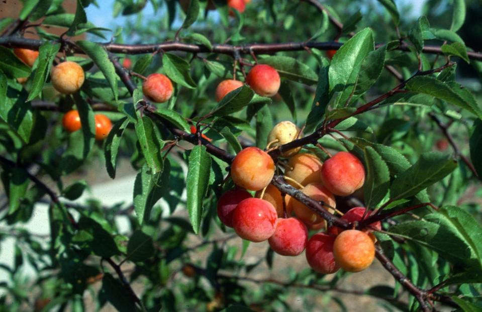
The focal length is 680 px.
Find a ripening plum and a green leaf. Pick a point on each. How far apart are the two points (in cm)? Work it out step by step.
Ripening plum: at (343, 174), depth ~ 39.3 cm
Green leaf: at (197, 183), depth ~ 40.2 cm
Difference in the image plane ~ 8.5 cm
Depth difference = 40.2 - 39.3 = 0.9 cm
Distance = sqrt(difference in the image plane**2 + depth difference**2) = sqrt(8.5**2 + 0.9**2) = 8.5 cm
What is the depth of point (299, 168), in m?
0.426
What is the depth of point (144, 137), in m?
0.410
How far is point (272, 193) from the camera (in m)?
0.431
